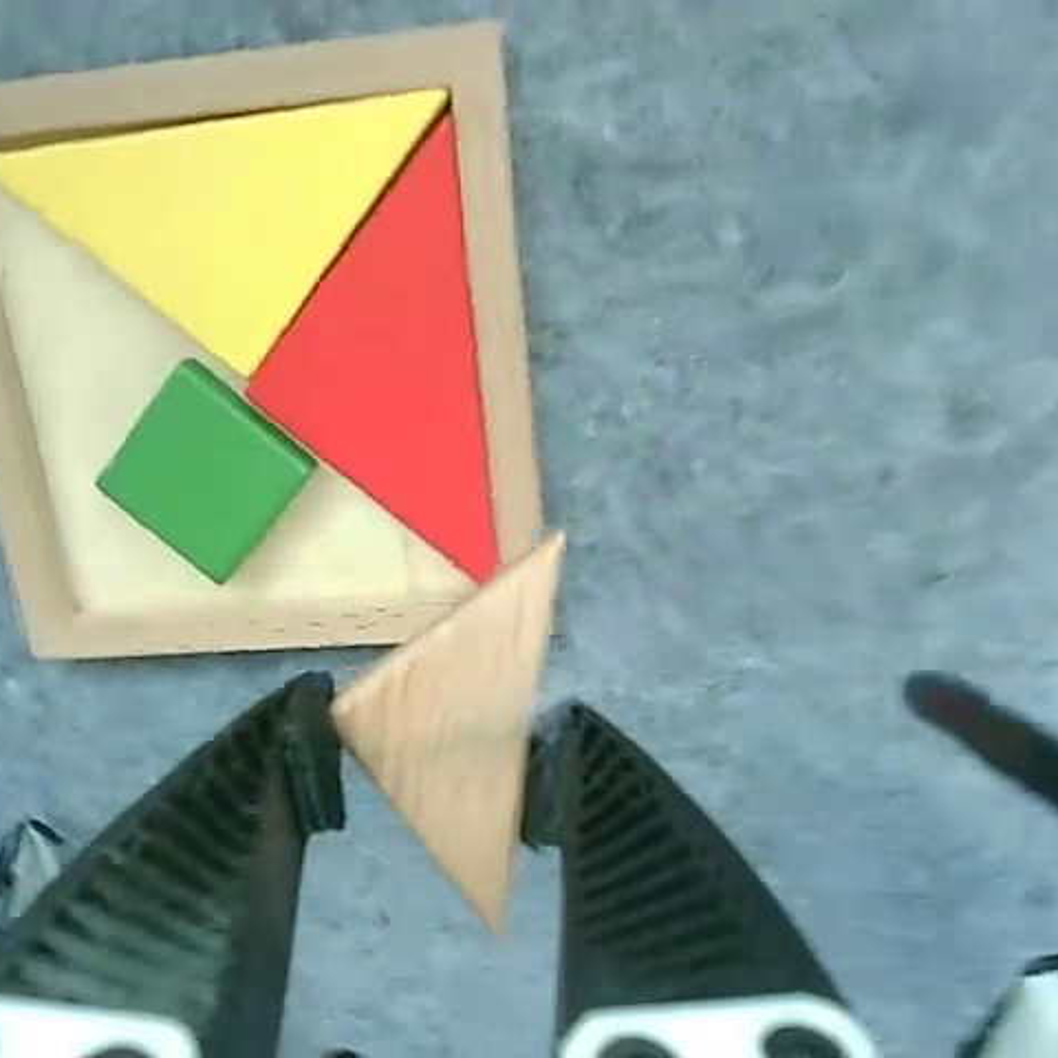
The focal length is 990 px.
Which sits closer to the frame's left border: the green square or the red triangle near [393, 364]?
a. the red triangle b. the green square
b
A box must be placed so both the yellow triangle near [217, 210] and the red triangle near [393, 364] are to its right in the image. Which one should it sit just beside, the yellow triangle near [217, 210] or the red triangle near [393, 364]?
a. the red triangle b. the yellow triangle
b
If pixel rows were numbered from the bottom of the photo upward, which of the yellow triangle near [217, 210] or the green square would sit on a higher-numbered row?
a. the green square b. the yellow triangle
b
